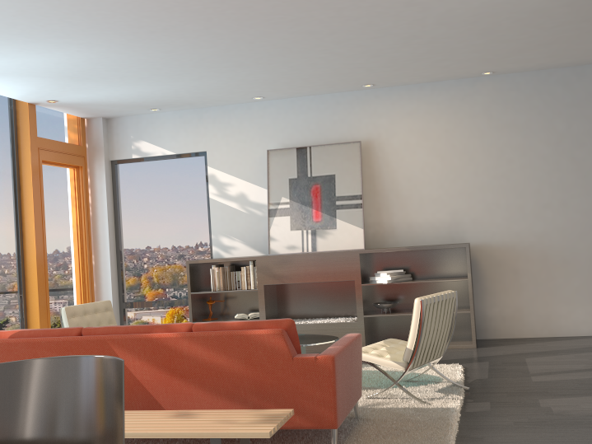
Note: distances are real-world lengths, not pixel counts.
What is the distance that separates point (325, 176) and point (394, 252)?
1258mm

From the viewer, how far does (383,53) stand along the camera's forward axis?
7357mm

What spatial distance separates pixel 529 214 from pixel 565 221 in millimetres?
405

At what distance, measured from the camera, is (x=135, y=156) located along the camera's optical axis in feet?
32.4

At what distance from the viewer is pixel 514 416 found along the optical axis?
507 cm

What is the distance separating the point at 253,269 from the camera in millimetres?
8794

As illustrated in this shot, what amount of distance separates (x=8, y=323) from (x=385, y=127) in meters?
5.00

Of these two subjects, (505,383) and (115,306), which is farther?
(115,306)

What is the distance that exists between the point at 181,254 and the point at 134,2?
486cm

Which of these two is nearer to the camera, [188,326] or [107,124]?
[188,326]

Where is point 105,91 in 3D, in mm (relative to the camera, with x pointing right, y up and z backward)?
(-2147, 1479, -8271)

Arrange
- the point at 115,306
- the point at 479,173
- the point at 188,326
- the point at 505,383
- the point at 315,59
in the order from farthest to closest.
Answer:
the point at 115,306 → the point at 479,173 → the point at 315,59 → the point at 505,383 → the point at 188,326

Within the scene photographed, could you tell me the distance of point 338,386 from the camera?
4.37 metres

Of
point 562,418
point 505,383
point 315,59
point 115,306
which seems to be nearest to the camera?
point 562,418

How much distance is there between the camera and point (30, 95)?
27.2 feet

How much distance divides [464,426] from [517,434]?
1.28ft

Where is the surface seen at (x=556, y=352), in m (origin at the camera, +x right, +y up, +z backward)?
(2.68, -1.34, -7.50)

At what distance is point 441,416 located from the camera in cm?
505

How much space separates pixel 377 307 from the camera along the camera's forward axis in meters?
8.48

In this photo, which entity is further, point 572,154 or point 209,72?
point 572,154

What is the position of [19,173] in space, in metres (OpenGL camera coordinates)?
(-3.26, 0.57, -8.66)

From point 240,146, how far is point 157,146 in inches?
45.7

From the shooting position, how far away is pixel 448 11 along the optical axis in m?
6.08
